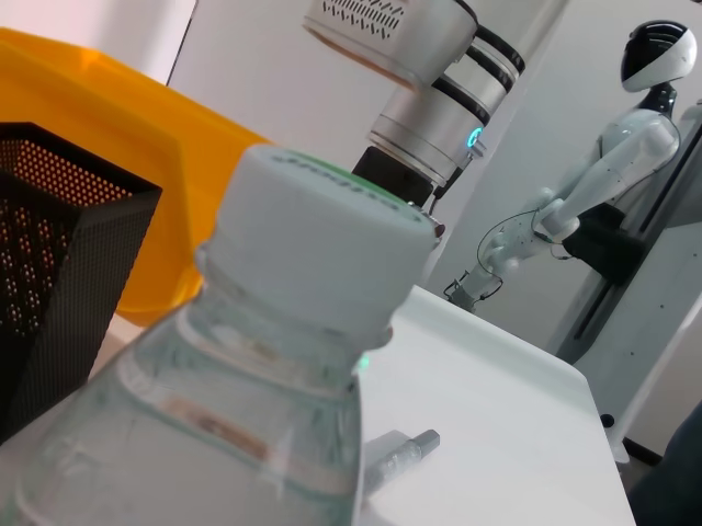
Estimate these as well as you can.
What's the depth to the point at (34, 333)? Roughly is fine.

Roughly 257 mm from the viewpoint.

Calculate the distance from the point at (473, 507) to the point at (156, 187). Roughly is fine.

~253 mm

At what distance from the camera does the point at (156, 187) appear? Roughly is fine.

Somewhere near 309 mm.

What's the distance from my viewpoint to the point at (109, 42)? Roughly is fine.

Estimated at 680 mm.

How far is the point at (358, 111) from where the picture was taken? Roughly is fine.

Close to 804 mm.

Could you check which is nearer to the camera, the point at (385, 364) or the point at (561, 98)?

The point at (385, 364) is closest.

Need depth of the point at (473, 507) from the camera. Roughly is fine.

About 391 mm.

